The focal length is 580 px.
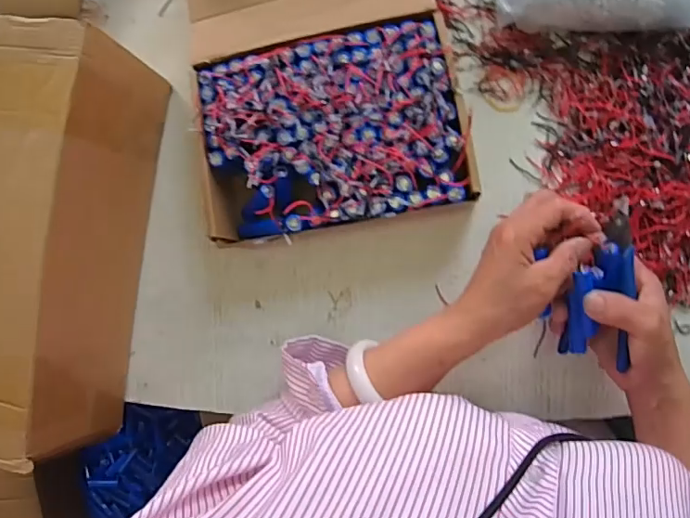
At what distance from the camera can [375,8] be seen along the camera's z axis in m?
0.440

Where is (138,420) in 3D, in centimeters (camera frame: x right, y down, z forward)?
(-30.1, 24.8, 79.7)

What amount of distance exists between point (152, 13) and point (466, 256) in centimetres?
40.1

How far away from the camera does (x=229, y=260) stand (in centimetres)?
50.6

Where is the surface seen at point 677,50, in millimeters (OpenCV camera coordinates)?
(312, -179, 439)

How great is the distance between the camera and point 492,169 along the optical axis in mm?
480

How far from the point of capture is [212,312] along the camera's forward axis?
0.507 m

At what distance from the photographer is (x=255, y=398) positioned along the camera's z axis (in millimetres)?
502

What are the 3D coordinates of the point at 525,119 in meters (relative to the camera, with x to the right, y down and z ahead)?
(0.160, -0.118, 0.474)

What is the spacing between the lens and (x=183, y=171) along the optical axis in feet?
1.716

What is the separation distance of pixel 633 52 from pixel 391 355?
1.122ft

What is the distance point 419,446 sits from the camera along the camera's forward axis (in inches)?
12.58

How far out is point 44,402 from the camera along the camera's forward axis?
1.237 feet

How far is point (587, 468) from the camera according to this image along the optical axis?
0.924 ft

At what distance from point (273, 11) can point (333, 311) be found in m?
0.264
